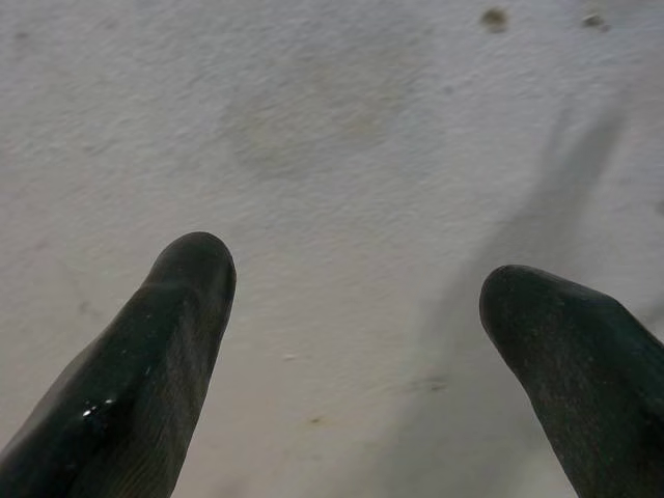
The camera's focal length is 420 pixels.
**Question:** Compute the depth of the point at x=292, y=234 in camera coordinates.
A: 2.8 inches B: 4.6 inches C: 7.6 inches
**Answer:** C

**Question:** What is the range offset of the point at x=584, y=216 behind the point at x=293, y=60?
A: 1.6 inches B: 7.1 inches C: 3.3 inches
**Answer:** A

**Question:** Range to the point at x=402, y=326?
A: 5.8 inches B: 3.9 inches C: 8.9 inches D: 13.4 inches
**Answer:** C

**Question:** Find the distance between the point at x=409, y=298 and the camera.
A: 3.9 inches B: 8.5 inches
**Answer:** B

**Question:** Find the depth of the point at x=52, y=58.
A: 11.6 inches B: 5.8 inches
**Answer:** B

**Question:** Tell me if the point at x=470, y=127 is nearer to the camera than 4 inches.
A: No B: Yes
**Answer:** A

